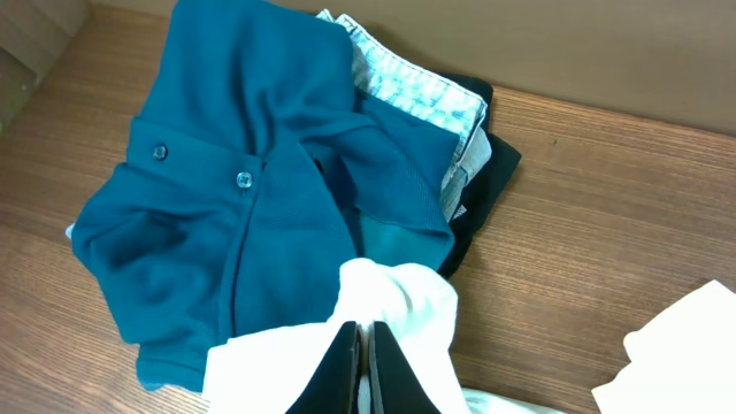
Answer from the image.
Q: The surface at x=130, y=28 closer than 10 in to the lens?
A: no
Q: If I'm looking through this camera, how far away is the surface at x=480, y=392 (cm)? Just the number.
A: 25.8
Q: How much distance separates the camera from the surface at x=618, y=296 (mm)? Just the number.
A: 287
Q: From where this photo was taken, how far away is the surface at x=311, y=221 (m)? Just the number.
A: 0.213
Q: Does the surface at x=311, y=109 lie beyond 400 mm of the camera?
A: no
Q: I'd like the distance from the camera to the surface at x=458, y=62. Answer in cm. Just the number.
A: 35.1
